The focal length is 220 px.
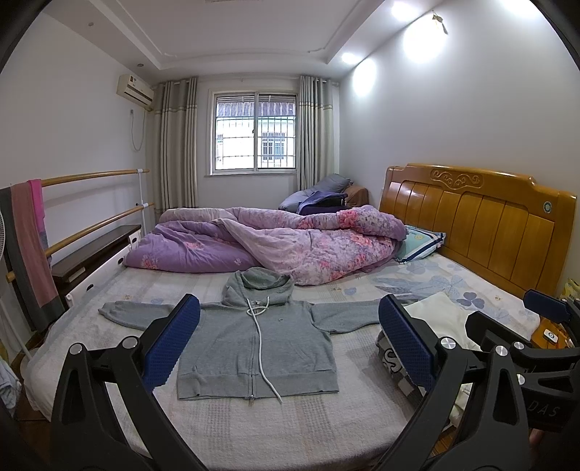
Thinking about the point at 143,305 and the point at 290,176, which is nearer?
the point at 143,305

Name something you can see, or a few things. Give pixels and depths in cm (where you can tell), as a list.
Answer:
- gray zip hoodie (253, 344): 55.2 cm
- bed (253, 427)

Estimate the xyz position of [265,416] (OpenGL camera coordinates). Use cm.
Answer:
(-5.3, -37.4, -34.9)

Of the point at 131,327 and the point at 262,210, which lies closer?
the point at 131,327

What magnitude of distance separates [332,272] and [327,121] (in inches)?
115.32

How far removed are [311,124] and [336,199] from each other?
4.749 ft

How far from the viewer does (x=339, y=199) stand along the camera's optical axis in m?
2.377

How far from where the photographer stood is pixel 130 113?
216.3cm

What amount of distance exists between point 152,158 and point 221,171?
1169 mm

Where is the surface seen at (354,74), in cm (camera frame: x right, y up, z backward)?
(89.8, 228.4, -243.5)

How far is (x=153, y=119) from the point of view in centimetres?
268.6

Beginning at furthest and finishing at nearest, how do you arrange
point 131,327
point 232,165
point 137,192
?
point 232,165, point 137,192, point 131,327

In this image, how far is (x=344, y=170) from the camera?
3.088 metres

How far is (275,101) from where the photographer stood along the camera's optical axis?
309.9 centimetres

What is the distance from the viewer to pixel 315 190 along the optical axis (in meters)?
2.727

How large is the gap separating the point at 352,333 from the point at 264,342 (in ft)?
0.861

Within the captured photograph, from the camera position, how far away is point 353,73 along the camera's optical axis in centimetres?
245.3

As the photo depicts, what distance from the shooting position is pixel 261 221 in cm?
146.6
